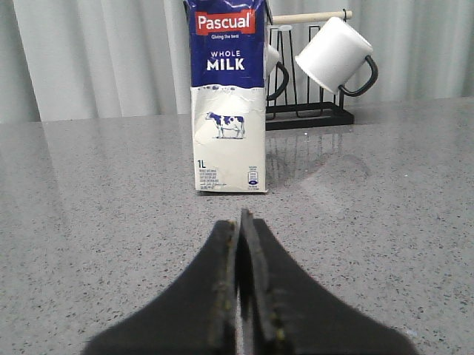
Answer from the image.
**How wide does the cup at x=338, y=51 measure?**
11.7cm

